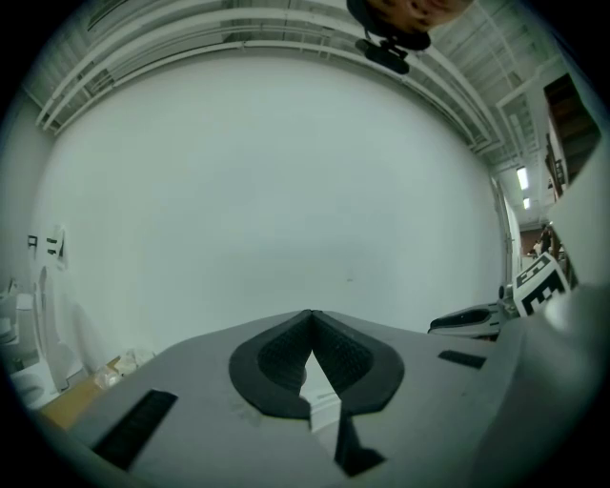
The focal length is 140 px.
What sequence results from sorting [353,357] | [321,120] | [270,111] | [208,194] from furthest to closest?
[321,120], [270,111], [208,194], [353,357]

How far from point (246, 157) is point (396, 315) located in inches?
32.39

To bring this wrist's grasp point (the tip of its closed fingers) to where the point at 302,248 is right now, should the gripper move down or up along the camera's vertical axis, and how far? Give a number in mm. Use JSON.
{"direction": "up", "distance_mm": 36}

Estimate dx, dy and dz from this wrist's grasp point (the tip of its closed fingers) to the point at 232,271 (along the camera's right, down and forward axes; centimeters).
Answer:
(-22.6, 3.1, 28.3)

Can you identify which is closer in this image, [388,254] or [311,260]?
[311,260]

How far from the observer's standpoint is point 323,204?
1.564 ft

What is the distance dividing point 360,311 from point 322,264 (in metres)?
0.22

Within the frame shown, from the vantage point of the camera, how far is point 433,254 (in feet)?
1.88

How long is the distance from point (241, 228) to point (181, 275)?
0.25m

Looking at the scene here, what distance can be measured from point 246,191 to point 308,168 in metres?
0.23

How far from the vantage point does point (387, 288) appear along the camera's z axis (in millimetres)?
491

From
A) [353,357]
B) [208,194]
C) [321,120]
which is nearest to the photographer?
[353,357]

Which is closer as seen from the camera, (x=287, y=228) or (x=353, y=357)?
(x=353, y=357)

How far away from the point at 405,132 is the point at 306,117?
659 millimetres

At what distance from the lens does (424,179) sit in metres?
0.63

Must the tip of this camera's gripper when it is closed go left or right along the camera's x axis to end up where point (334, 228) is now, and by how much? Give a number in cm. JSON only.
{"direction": "right", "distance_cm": 8.6}

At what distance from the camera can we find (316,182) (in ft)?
1.58

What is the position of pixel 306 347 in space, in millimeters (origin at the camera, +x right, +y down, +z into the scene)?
(0, 80, 95)

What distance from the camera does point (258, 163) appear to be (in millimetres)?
446

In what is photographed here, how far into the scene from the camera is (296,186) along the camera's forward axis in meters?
0.46

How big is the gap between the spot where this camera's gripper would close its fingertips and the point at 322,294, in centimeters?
35.0

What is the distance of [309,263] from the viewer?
0.44 metres

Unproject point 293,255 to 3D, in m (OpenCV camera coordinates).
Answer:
(-0.039, 0.040, 0.435)

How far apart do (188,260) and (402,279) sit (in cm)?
77.3

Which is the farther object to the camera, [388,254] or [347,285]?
[388,254]

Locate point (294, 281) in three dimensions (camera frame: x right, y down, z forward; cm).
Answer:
(-3.3, 11.9, 42.7)

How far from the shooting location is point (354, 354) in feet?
0.20
